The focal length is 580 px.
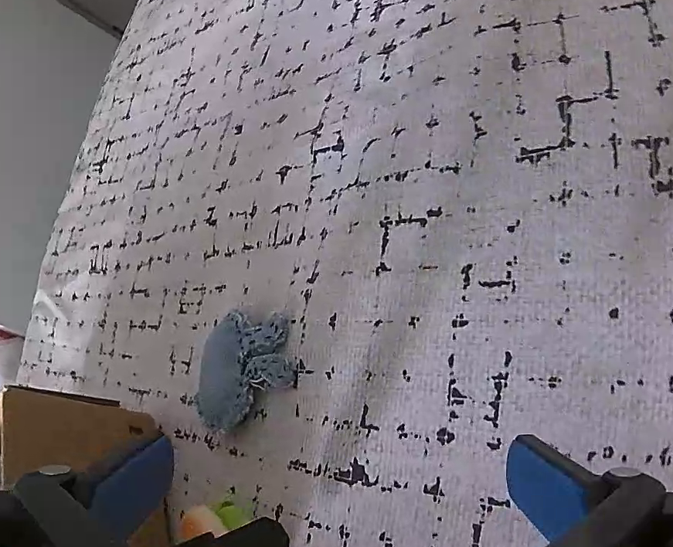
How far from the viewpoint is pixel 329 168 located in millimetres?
283

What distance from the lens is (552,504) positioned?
3.87 inches

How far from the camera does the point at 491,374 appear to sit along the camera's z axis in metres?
0.189

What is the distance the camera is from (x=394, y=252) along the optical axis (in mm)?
234

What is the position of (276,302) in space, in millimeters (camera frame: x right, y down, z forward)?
(-29, 14, 278)

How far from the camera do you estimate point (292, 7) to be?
374 mm

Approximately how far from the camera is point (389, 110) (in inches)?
10.37

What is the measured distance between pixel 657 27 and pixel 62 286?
460 millimetres

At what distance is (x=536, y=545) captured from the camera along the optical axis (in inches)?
6.22

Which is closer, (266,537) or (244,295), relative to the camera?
(266,537)

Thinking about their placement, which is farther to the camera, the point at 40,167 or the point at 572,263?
the point at 40,167

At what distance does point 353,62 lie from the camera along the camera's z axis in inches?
11.85

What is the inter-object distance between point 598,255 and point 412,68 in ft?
0.448

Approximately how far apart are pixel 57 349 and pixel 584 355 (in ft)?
1.331

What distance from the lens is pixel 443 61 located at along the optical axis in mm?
251

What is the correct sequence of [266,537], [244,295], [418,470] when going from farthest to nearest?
[244,295] → [418,470] → [266,537]

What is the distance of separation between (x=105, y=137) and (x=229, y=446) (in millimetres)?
349

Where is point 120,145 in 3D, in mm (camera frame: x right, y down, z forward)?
(-187, -113, 472)

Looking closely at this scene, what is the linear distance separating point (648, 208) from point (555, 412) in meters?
0.073

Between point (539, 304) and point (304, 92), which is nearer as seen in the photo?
point (539, 304)

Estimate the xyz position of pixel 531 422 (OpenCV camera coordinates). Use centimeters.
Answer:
(6.3, 4.8, 17.4)

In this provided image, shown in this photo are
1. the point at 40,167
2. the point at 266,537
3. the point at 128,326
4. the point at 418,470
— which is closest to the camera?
the point at 266,537

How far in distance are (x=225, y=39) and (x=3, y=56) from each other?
4.018 ft
